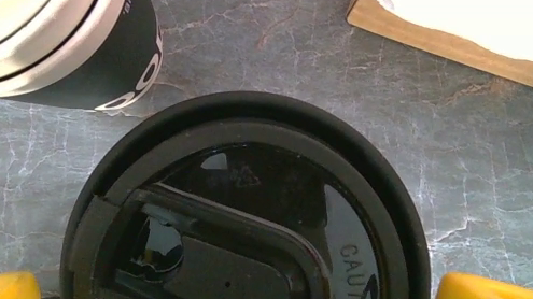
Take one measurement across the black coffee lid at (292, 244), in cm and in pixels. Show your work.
Real span ~ 8.3 cm
Endpoints: (64, 244), (425, 244)
Span in the image = 425 - 64 = 361 px
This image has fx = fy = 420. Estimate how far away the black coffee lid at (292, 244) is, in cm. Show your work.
Distance = focal length * real span / span in the image = 420 * 8.3 / 361 = 9.7 cm
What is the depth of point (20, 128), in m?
0.220
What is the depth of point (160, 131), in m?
0.100
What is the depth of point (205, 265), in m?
0.090
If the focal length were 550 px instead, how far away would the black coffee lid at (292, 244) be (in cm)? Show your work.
Distance = focal length * real span / span in the image = 550 * 8.3 / 361 = 12.6 cm
